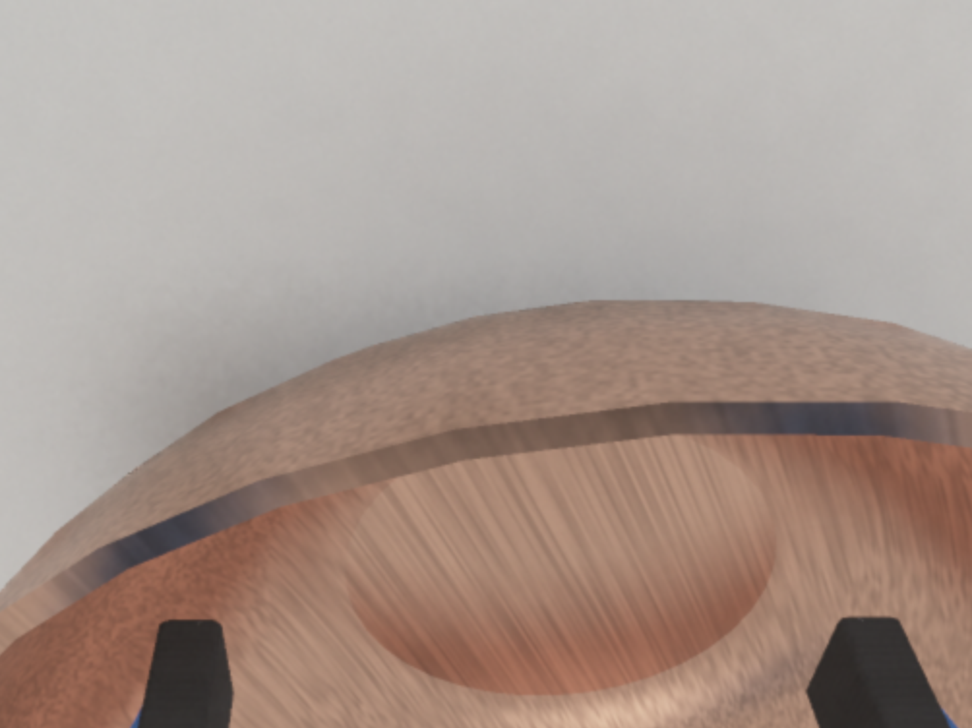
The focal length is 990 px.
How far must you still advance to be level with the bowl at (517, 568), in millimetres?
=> approx. 26 mm
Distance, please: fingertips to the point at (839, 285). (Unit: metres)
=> approx. 0.061 m
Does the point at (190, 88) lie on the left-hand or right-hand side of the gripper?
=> left
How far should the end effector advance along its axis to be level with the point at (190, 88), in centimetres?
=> approx. 3.1 cm
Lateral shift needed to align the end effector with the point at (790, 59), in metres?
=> 0.027 m to the right
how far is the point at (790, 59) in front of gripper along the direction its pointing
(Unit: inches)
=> approx. 1.2 in
